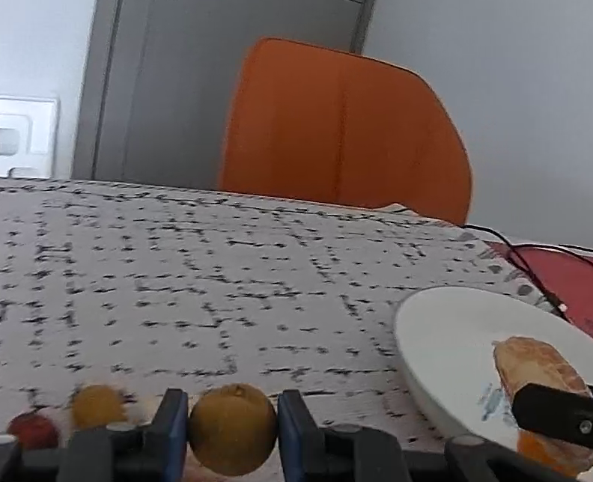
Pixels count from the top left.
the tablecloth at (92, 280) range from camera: 35.3 centimeters
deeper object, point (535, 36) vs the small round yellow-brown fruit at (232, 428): point (535, 36)
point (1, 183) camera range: 45.4 centimeters
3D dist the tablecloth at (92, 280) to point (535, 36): 117.3 centimeters
